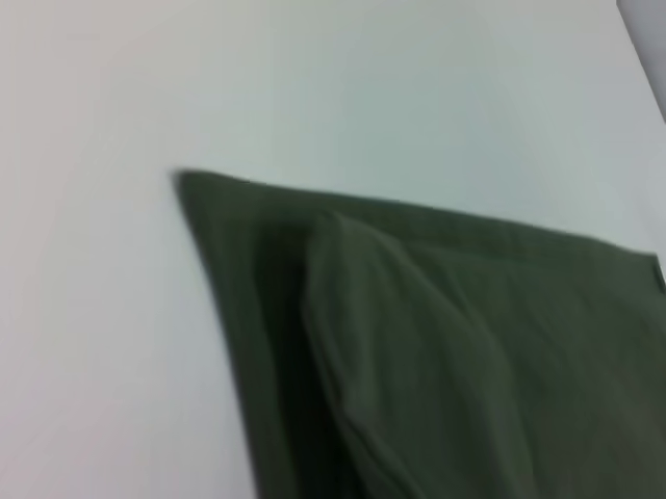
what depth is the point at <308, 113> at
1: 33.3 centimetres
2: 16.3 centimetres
1
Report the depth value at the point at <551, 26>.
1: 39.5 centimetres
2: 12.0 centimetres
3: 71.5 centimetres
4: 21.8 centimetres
3
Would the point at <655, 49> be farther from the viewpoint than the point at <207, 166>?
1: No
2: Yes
2
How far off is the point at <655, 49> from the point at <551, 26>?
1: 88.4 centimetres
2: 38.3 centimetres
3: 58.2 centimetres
2
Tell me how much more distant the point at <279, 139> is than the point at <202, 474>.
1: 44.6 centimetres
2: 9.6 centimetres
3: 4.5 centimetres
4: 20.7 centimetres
2
